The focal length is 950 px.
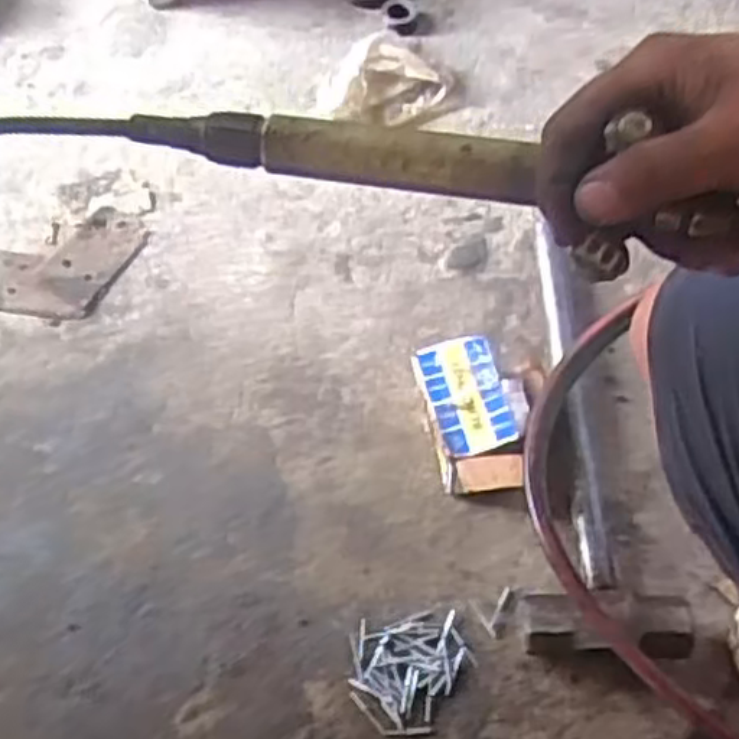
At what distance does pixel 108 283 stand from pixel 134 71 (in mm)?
300

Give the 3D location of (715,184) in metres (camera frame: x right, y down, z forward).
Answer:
(0.134, -0.072, 0.374)

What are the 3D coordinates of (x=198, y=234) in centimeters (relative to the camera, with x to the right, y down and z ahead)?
(-19.5, -15.2, 108.4)

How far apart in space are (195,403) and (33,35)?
0.562m

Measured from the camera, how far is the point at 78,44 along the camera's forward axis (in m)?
1.209

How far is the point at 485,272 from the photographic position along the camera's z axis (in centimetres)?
105.4

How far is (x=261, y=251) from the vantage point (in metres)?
1.069

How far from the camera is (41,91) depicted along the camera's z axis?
117.6cm

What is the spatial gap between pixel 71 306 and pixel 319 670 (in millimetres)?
483

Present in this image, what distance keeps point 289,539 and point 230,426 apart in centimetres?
13.8

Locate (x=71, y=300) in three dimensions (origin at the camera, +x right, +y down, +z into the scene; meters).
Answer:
(-0.329, -0.075, 1.049)

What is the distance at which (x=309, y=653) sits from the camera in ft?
2.860

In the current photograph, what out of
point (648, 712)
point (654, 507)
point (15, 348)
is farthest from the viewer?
point (15, 348)

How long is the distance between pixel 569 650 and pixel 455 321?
1.201 ft

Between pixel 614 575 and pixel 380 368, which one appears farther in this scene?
pixel 380 368

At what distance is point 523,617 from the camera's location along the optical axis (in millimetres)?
837

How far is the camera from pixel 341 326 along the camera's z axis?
1032mm

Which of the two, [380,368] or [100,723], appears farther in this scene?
[380,368]

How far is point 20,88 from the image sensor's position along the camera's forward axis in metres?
1.179

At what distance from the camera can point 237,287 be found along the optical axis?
105.2 cm

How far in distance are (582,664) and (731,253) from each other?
550 mm

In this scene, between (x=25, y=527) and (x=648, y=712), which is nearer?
(x=648, y=712)

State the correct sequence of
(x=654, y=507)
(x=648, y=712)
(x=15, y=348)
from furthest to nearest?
(x=15, y=348) > (x=654, y=507) > (x=648, y=712)
